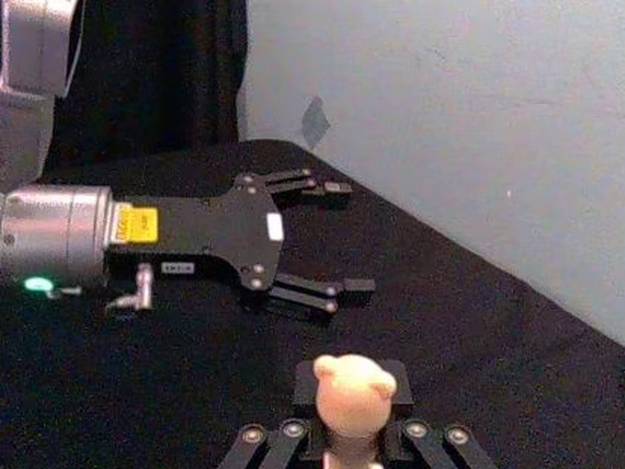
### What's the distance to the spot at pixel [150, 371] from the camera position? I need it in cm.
43.5cm

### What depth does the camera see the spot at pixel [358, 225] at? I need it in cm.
64.4cm

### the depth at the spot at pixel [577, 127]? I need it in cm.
47.4cm

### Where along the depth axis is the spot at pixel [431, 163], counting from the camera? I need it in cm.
63.3cm

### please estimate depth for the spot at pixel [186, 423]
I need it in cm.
39.5cm

